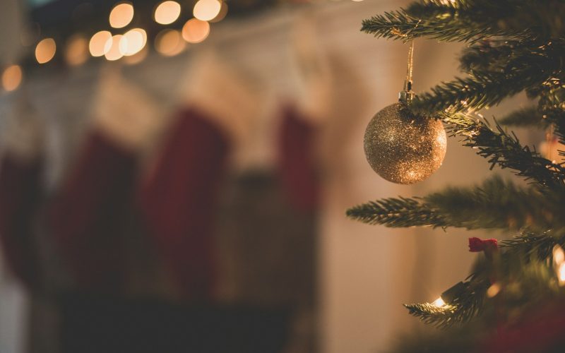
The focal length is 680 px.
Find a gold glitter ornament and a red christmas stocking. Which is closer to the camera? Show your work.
Gold glitter ornament: pixel (405, 139), depth ≈ 39.4 cm
Red christmas stocking: pixel (195, 171), depth ≈ 139.8 cm
Compare the depths: 39.4 < 139.8
Closer: gold glitter ornament
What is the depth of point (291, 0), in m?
1.336
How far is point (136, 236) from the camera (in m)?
1.742
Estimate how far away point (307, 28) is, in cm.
124.8
